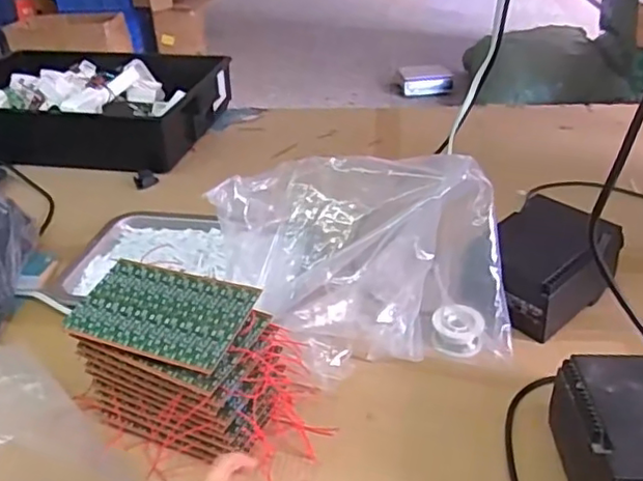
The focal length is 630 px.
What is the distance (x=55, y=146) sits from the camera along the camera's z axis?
1082mm

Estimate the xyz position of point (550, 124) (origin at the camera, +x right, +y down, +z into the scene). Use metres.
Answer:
(0.410, -0.207, 1.134)

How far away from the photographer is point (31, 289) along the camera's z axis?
78.3 centimetres

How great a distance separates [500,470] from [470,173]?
0.893 ft

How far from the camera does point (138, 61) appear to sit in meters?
1.24

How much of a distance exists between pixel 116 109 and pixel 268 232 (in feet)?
1.79

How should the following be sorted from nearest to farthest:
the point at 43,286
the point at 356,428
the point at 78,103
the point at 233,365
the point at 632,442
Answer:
1. the point at 632,442
2. the point at 233,365
3. the point at 356,428
4. the point at 43,286
5. the point at 78,103

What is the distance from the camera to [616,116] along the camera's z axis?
1.18m

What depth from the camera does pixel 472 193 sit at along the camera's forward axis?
0.62m

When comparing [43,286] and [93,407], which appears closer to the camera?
[93,407]

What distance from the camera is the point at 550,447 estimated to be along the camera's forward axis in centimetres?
55.6

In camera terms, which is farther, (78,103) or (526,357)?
(78,103)

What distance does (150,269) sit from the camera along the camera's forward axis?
0.60 metres

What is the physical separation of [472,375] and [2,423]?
456mm

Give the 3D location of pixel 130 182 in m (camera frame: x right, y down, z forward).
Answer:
(-0.308, -0.093, 1.017)

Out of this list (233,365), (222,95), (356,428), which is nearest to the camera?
(233,365)

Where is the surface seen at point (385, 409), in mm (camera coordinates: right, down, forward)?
(62, 164, 612)

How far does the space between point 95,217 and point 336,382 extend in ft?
1.63

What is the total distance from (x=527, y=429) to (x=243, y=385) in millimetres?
262

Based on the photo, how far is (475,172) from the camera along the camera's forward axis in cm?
61.7

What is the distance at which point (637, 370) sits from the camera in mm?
528

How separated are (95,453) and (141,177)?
0.54 meters
